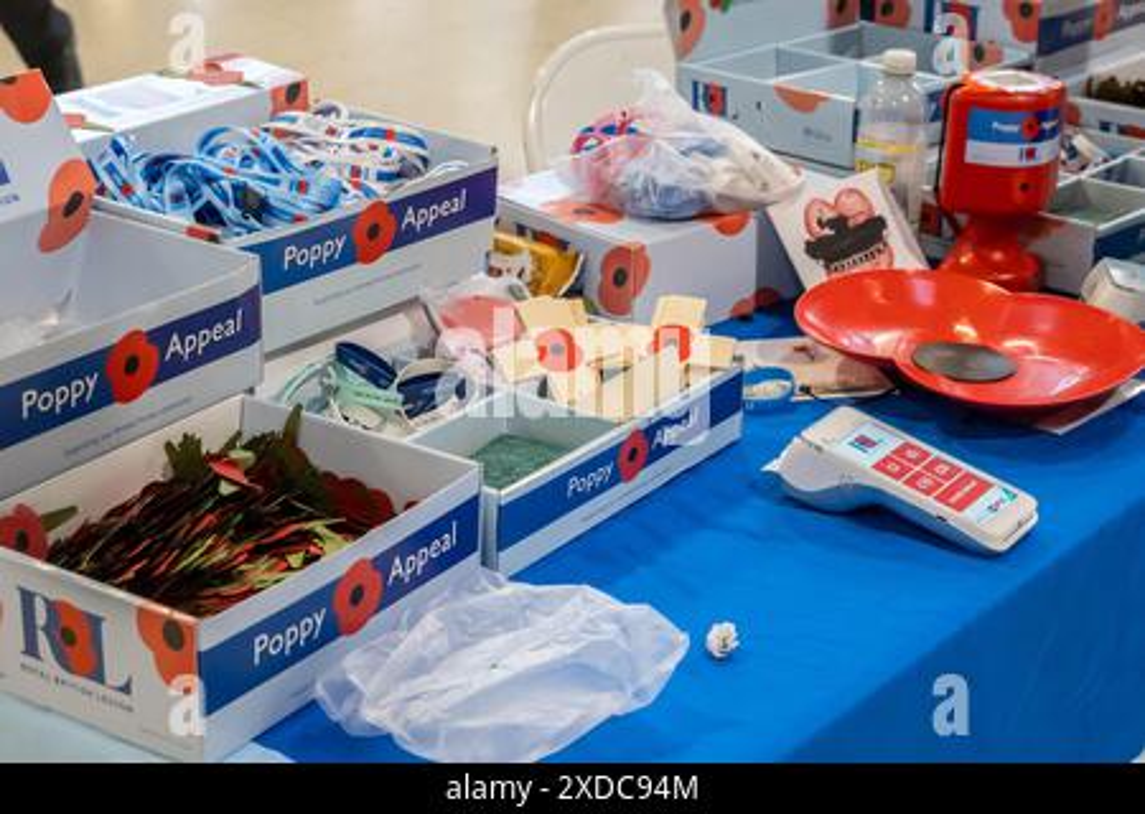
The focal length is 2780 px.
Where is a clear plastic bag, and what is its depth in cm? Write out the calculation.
Pixel: (505, 672)
Endpoints: (319, 703), (685, 642)
Apparent span = sqrt((685 - 319)^2 + (703 - 642)^2) = 371 px
Actual span ≈ 25.6 cm
Depth = focal length * actual span / apparent span = 2780 * 25.6 / 371 = 191.8 cm
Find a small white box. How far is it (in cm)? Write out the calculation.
Pixel: (589, 464)
Endpoints: (482, 492), (741, 415)
Apparent span = sqrt((741 - 482)^2 + (492 - 415)^2) = 270 px
Actual span ≈ 20.9 cm
Depth = focal length * actual span / apparent span = 2780 * 20.9 / 270 = 215.2 cm
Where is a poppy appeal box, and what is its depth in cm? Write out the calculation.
Pixel: (337, 237)
Endpoints: (62, 100), (479, 268)
Apparent span = sqrt((479 - 62)^2 + (268 - 100)^2) = 450 px
Actual span ≈ 36.9 cm
Depth = focal length * actual span / apparent span = 2780 * 36.9 / 450 = 228.0 cm
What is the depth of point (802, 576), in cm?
209.9
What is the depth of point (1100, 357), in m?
2.37
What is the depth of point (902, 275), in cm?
248.2
